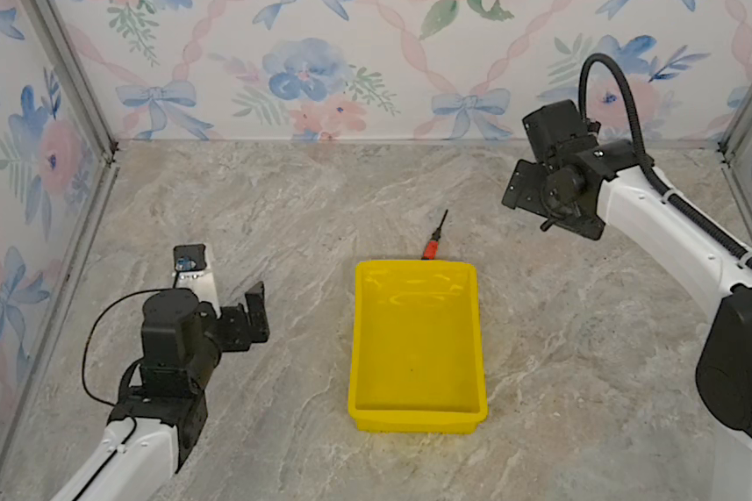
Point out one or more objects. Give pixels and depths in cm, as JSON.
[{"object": "yellow plastic bin", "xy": [417, 358], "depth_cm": 95.5}]
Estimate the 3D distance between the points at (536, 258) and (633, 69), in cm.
37.6
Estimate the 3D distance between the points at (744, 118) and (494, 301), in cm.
59.4
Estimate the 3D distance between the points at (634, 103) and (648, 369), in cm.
45.2
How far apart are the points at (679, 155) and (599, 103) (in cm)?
18.3
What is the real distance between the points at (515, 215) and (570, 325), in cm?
21.9
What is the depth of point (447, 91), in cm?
117.5
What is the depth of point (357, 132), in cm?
124.4
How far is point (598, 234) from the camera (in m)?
0.870
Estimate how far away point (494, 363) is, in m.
0.955
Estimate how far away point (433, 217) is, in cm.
112.3
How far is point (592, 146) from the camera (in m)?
0.747
